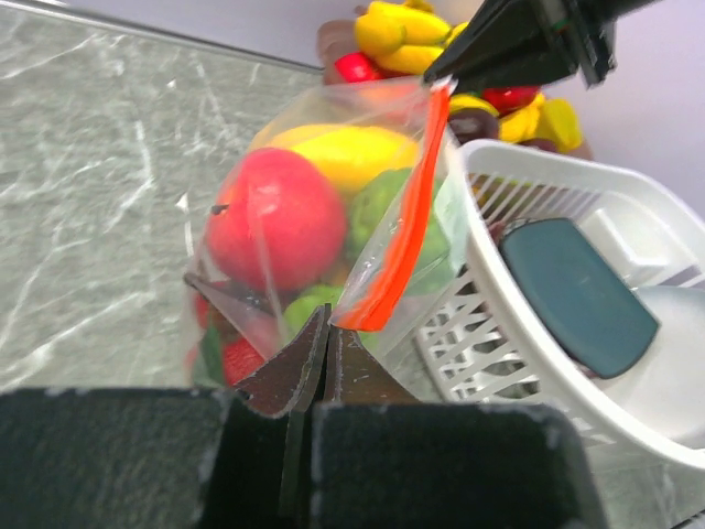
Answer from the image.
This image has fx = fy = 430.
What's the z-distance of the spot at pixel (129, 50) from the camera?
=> 54.1 centimetres from the camera.
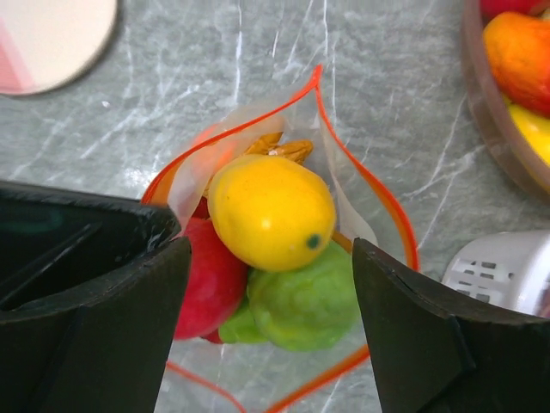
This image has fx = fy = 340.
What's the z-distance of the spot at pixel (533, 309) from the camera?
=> 19.9 centimetres from the camera.
